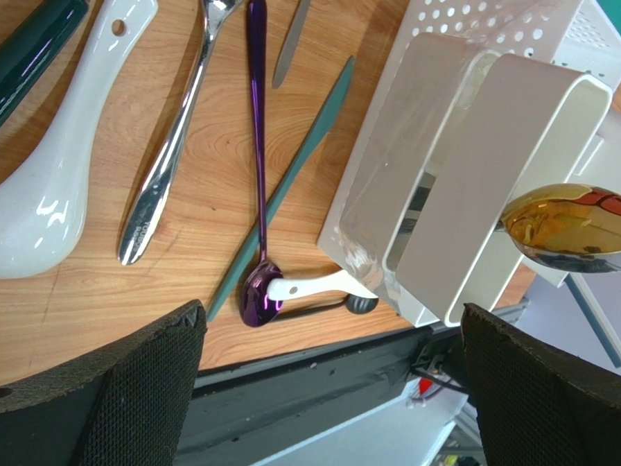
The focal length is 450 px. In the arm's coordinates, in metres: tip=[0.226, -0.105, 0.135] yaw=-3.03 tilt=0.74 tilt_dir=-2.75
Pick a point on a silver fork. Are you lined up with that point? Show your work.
Silver fork: at (165, 167)
Going straight down, the gripper lands at: (165, 168)
Error right in the picture ≈ 0.000 m
Error up in the picture ≈ 0.000 m
Picture right, in the arm's axes = (cos(yaw), sin(yaw)) = (cos(-3.03), sin(-3.03)) = (-0.994, -0.111)
Picture up, in the arm's axes = (-sin(yaw), cos(yaw)) = (0.111, -0.994)
Move = error right × picture right + error up × picture up = 0.000 × (-0.994, -0.111) + 0.000 × (0.111, -0.994) = (0.000, 0.000) m
Target = tip + move = (0.226, -0.105) + (0.000, 0.000) = (0.226, -0.105) m
Length of the move = √(0.000² + 0.000²) = 0.000 m
Lined up (within 0.02 m)? 0.000 < 0.02, so yes
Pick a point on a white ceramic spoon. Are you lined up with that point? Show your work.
White ceramic spoon: at (40, 198)
Going straight down, the gripper lands at: (165, 168)
Error right in the picture ≈ -0.056 m
Error up in the picture ≈ 0.011 m, ignoring height (the point only appears below the landing spot because of the viewpoint)
Picture right, in the arm's axes = (cos(yaw), sin(yaw)) = (cos(-3.03), sin(-3.03)) = (-0.994, -0.111)
Picture up, in the arm's axes = (-sin(yaw), cos(yaw)) = (0.111, -0.994)
Move = error right × picture right + error up × picture up = -0.056 × (-0.994, -0.111) + 0.011 × (0.111, -0.994) = (0.057, -0.005) m
Target = tip + move = (0.226, -0.105) + (0.057, -0.005) = (0.283, -0.110) m
Length of the move = √(0.057² + (-0.005)²) = 0.057 m
Lined up (within 0.02 m)? 0.057 ≥ 0.02, so no
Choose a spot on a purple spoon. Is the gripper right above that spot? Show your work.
Purple spoon: at (257, 157)
Going straight down, the gripper lands at: (165, 168)
Error right in the picture ≈ 0.053 m
Error up in the picture ≈ -0.012 m, ignoring height (the point only appears above the landing spot because of the viewpoint)
Picture right, in the arm's axes = (cos(yaw), sin(yaw)) = (cos(-3.03), sin(-3.03)) = (-0.994, -0.111)
Picture up, in the arm's axes = (-sin(yaw), cos(yaw)) = (0.111, -0.994)
Move = error right × picture right + error up × picture up = 0.053 × (-0.994, -0.111) + (-0.012) × (0.111, -0.994) = (-0.054, 0.006) m
Target = tip + move = (0.226, -0.105) + (-0.054, 0.006) = (0.172, -0.099) m
Length of the move = √((-0.054)² + 0.006²) = 0.054 m
Lined up (within 0.02 m)? 0.054 ≥ 0.02, so no
